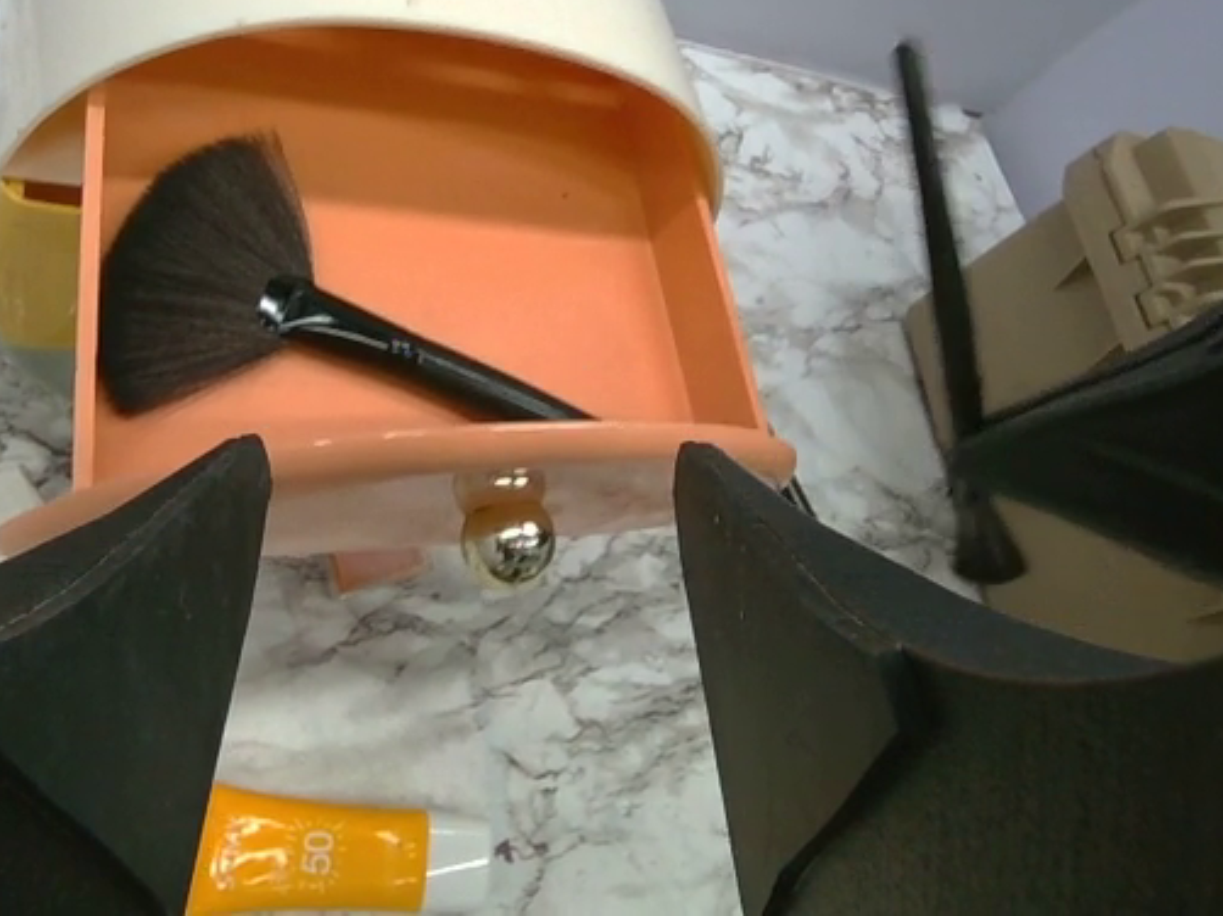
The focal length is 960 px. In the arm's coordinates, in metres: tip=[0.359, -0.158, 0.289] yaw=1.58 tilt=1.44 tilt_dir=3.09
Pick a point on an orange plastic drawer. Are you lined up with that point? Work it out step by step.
Orange plastic drawer: at (554, 235)
Where the gripper would land, going straight down: (170, 735)
Error right in the image ≈ 0.068 m
Error up in the image ≈ 0.133 m
Image right, in the arm's axes = (cos(yaw), sin(yaw)) = (cos(1.58), sin(1.58)) = (-0.009, 1.000)
Image up, in the arm's axes = (-sin(yaw), cos(yaw)) = (-1.000, -0.009)
Move = error right × image right + error up × image up = 0.068 × (-0.009, 1.000) + 0.133 × (-1.000, -0.009) = (-0.134, 0.067) m
New position = tip + move = (0.359, -0.158) + (-0.134, 0.067) = (0.225, -0.091) m
Length of the move = √((-0.134)² + 0.067²) = 0.150 m
Lined up (within 0.02 m)? 0.150 ≥ 0.02, so no
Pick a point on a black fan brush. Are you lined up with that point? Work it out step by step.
Black fan brush: at (200, 295)
Where the gripper would land, going straight down: (170, 735)
Error right in the image ≈ -0.037 m (measured parallel to the ground, though from here the point appears right of the landing spot)
Error up in the image ≈ 0.072 m
Image right, in the arm's axes = (cos(yaw), sin(yaw)) = (cos(1.58), sin(1.58)) = (-0.009, 1.000)
Image up, in the arm's axes = (-sin(yaw), cos(yaw)) = (-1.000, -0.009)
Move = error right × image right + error up × image up = -0.037 × (-0.009, 1.000) + 0.072 × (-1.000, -0.009) = (-0.072, -0.038) m
New position = tip + move = (0.359, -0.158) + (-0.072, -0.038) = (0.287, -0.196) m
Length of the move = √((-0.072)² + (-0.038)²) = 0.081 m
Lined up (within 0.02 m)? 0.081 ≥ 0.02, so no
